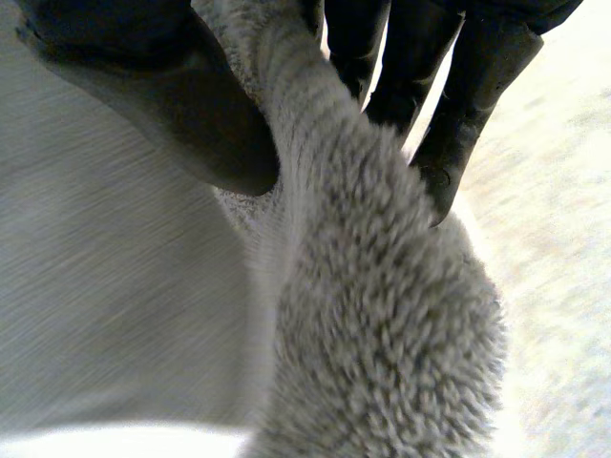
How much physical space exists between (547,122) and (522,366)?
0.38 metres

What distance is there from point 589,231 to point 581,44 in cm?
28.3

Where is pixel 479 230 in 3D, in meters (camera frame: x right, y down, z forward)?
(0.283, 0.007, 0.596)

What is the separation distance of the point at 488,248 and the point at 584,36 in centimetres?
34.8

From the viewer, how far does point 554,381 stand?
22.43 inches

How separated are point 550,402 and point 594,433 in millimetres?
69

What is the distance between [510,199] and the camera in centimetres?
58.6

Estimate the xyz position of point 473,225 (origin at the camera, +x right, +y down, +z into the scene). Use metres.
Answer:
(0.273, 0.000, 0.599)

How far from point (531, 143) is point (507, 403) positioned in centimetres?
40.8

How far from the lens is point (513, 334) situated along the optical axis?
58.3 centimetres

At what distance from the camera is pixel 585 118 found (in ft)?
1.84

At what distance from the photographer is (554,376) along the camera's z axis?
22.43 inches

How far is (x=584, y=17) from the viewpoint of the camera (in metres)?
0.56

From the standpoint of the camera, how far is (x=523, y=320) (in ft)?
1.90

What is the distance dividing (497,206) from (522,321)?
0.18m

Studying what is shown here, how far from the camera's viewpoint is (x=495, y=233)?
0.59 meters

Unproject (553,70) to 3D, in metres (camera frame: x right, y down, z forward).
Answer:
(0.386, -0.239, 0.572)

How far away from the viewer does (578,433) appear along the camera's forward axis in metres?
0.56
